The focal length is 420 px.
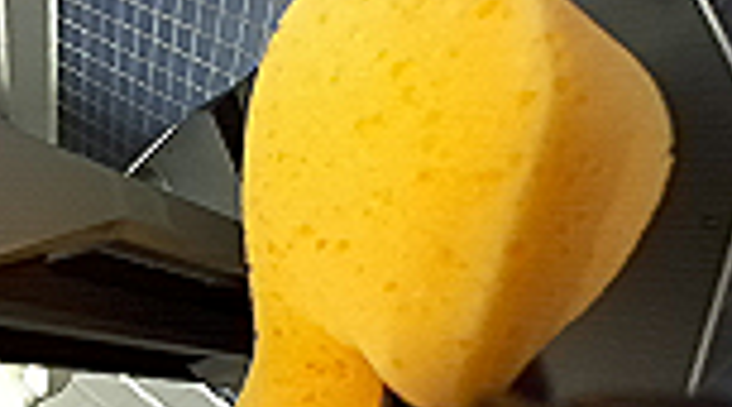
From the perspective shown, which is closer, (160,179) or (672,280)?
(672,280)

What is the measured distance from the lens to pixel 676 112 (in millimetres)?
269

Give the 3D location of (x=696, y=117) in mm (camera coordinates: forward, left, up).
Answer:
(266, -208, 54)

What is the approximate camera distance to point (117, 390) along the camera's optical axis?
39.71 inches

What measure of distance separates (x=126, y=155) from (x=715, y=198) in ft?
3.51

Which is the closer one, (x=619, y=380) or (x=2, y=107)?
(x=619, y=380)

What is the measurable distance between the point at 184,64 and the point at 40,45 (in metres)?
0.42

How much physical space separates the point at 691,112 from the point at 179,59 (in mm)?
834

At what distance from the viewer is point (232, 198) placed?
1.572 ft

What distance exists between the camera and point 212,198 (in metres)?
0.49

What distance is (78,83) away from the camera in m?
0.97

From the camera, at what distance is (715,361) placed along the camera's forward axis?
0.58 meters

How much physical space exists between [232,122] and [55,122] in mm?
866

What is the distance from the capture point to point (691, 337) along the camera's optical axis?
0.29m

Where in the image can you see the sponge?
(447,174)

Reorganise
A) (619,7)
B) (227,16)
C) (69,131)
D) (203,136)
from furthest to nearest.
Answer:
(69,131) → (227,16) → (203,136) → (619,7)

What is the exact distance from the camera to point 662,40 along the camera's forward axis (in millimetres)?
265

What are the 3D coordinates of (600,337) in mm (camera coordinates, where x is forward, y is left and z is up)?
(318, -176, -101)
